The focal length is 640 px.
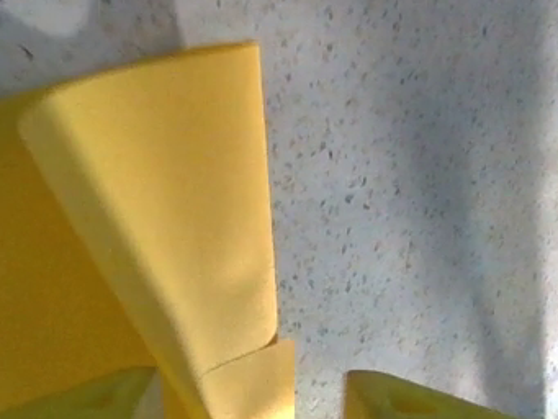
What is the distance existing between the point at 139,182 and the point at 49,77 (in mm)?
32

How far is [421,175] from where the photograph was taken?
263 millimetres

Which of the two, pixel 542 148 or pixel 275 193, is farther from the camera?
pixel 542 148

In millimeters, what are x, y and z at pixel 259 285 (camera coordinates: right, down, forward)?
(-6, 23, 195)

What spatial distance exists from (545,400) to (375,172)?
0.987ft

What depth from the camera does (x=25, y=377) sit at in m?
0.140

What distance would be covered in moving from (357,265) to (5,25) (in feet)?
0.512

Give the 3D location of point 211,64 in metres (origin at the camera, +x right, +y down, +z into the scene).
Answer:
(-0.017, -0.038, 0.163)

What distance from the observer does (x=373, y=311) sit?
10.12 inches

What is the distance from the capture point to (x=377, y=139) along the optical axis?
0.234 meters

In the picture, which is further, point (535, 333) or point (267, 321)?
point (535, 333)

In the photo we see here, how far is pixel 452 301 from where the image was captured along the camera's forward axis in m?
0.310

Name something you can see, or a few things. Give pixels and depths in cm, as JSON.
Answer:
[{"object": "paper", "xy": [161, 203], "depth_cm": 15.7}]

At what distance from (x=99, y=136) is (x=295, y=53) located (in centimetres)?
7.6

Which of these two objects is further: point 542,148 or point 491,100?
point 542,148

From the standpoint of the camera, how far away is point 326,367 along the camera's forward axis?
24.0 centimetres

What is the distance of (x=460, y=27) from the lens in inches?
10.31

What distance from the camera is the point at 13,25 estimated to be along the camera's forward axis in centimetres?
12.5
